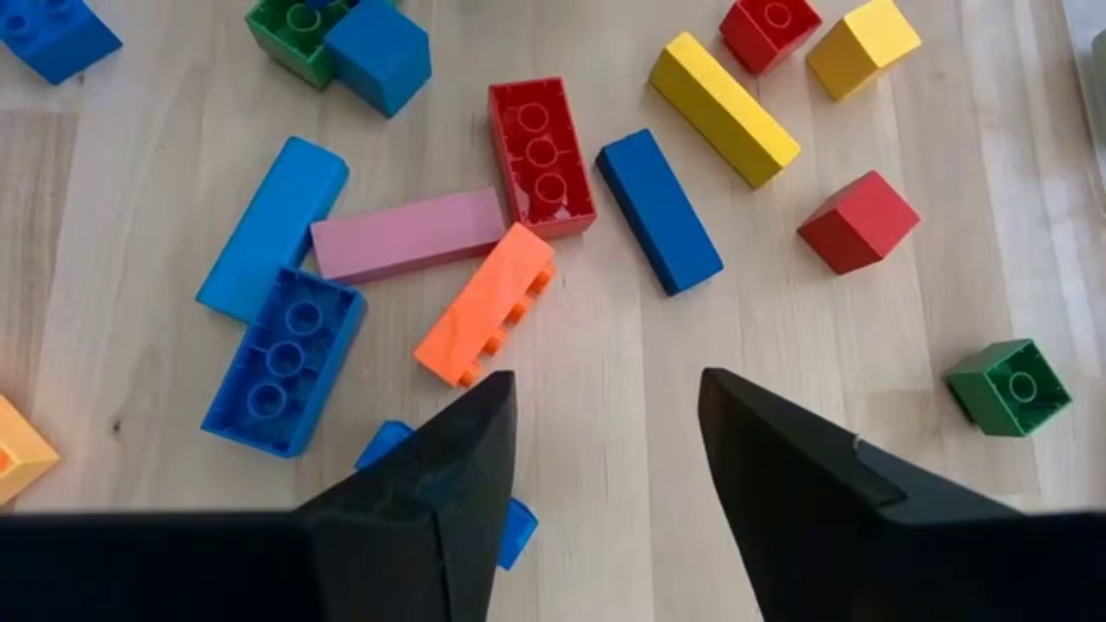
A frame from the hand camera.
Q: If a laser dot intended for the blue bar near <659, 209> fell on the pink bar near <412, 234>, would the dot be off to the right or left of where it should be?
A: left
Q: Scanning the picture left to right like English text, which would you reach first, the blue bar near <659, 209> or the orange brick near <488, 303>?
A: the orange brick
